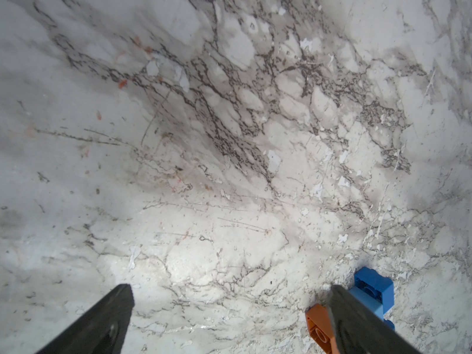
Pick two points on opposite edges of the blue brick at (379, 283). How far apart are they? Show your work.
Physical size ≈ 2.8 cm
Edges: (368, 295), (386, 277)
Size in the image = √((386 − 368)² + (295 − 277)²) = 25 px
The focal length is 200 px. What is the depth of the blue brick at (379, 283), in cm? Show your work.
Depth = focal length × physical size / size in the image = 200 × 2.8 / 25 = 22.4 cm
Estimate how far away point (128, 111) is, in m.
0.118
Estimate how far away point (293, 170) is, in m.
0.175
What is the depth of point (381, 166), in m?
0.223
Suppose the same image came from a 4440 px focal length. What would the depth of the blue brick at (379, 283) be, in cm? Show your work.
Depth = focal length × physical size / size in the image = 4440 × 2.8 / 25 = 497.3 cm
